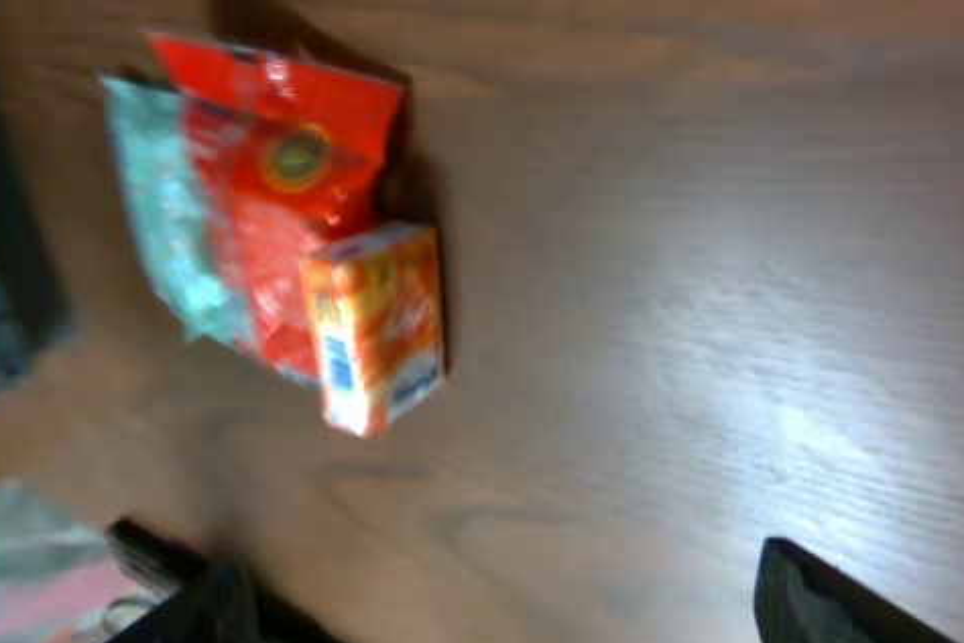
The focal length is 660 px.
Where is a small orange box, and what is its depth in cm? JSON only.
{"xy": [369, 277], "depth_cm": 24.1}
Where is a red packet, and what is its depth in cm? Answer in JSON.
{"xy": [287, 119], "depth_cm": 26.0}
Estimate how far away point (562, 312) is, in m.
0.251
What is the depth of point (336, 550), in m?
0.440
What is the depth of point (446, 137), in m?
0.245
